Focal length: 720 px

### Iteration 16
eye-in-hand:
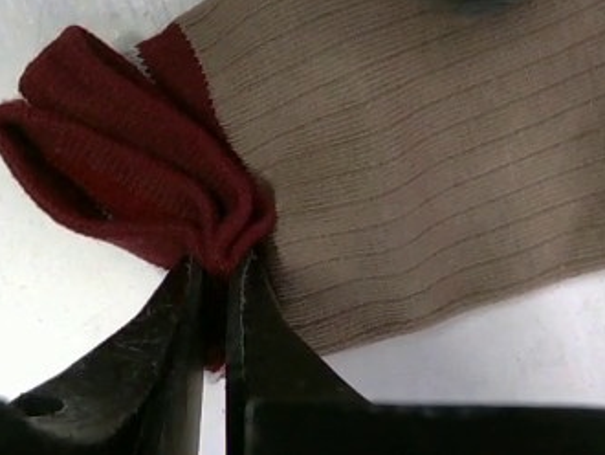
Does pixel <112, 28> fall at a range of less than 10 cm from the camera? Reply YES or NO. NO
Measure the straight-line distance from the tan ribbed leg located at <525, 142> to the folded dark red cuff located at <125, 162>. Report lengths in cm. 8.0 cm
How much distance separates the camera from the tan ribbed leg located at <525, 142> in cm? 14.5 cm

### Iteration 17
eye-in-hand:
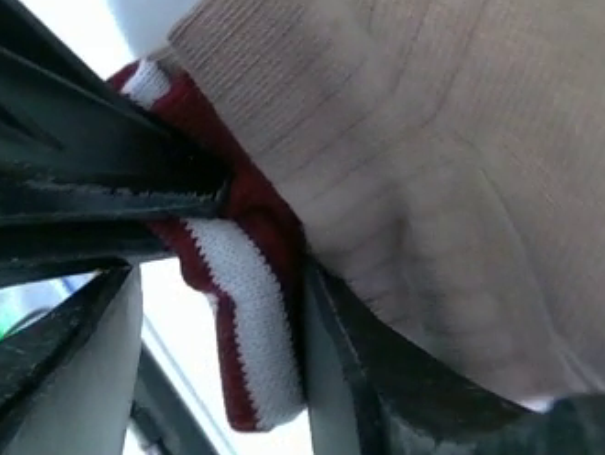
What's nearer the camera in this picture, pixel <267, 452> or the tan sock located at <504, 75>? The tan sock located at <504, 75>
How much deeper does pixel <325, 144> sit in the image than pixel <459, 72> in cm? 2.4 cm
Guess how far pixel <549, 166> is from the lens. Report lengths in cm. 9.4 cm
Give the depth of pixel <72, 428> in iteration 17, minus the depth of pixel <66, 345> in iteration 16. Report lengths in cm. -7.8 cm
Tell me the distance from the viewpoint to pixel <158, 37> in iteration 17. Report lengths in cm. 14.3 cm
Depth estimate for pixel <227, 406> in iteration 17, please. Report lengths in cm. 14.6 cm
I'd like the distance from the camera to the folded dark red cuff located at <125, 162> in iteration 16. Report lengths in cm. 14.5 cm
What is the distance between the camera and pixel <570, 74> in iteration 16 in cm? 14.0 cm
